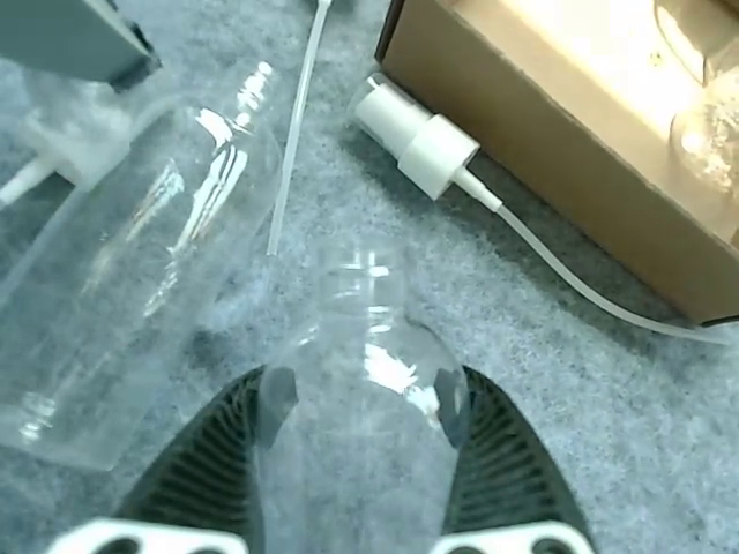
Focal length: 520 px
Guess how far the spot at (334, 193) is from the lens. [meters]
I'd estimate 0.170 meters.

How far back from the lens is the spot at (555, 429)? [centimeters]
About 16.5 centimeters from the camera.

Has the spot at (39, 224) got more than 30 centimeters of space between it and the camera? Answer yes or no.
No

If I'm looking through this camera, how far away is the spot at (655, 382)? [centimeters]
Roughly 17.7 centimeters.

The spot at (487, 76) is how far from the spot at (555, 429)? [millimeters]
My estimate is 111 millimeters.

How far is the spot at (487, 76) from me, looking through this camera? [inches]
Its depth is about 6.2 inches.

